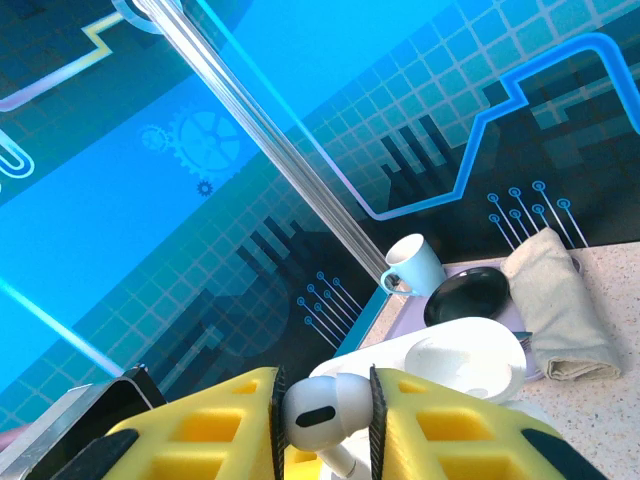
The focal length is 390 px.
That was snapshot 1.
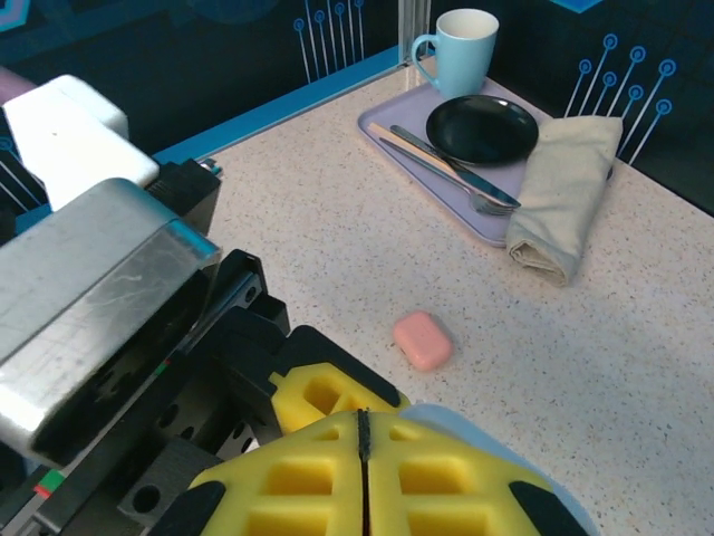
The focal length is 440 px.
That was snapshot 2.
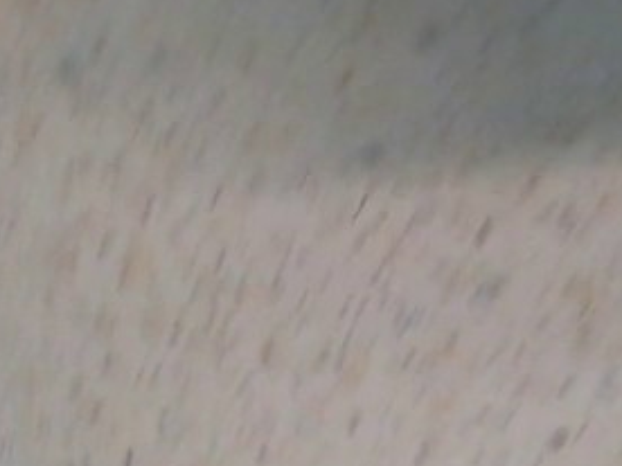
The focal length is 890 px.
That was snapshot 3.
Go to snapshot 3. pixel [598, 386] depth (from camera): 18 centimeters
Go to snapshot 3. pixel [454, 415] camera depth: 19 centimeters
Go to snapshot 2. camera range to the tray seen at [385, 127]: 63 centimeters
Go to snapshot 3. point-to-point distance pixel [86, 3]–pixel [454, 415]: 12 centimeters
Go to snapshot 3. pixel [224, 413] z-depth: 21 centimeters
